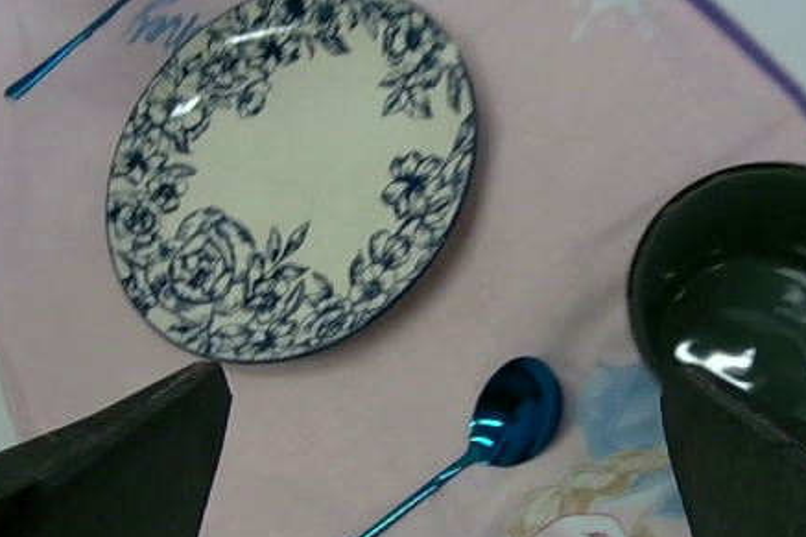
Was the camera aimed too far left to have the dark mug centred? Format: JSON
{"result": "yes"}

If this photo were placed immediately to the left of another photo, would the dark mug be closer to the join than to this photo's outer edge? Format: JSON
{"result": "yes"}

